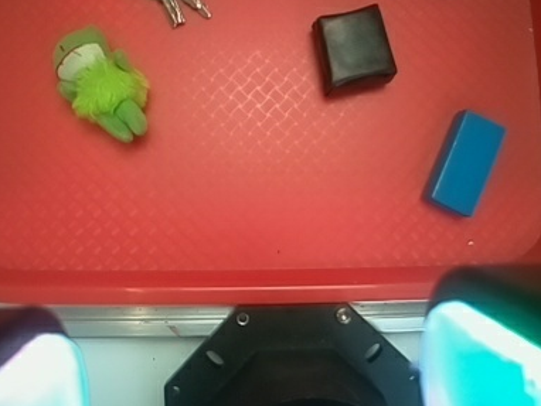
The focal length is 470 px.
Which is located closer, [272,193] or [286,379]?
[286,379]

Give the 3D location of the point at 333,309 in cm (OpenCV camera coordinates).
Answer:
(3.8, 6.4, 28.5)

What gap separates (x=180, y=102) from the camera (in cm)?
29.2

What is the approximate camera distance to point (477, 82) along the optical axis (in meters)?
0.30

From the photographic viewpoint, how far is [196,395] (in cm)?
28.1

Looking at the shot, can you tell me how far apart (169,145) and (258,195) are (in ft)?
0.21

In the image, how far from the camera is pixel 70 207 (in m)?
0.29

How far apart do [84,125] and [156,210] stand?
0.07 m

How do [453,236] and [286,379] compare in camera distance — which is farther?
[453,236]

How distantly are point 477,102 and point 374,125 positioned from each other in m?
0.07

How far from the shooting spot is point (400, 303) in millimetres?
291

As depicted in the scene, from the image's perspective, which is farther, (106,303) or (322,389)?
(106,303)

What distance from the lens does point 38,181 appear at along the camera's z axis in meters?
0.29

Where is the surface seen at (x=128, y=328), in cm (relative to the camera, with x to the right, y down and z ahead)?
(-8.8, 7.8, 29.0)

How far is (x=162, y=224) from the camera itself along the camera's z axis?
290 mm

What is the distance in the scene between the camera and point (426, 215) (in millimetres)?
300

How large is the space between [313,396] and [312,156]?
141 mm

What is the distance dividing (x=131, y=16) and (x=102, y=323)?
0.20 m

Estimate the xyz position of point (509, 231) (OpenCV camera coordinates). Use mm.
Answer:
(155, 19, 304)

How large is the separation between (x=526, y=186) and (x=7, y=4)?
362 millimetres

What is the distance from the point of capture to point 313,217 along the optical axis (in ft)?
0.97
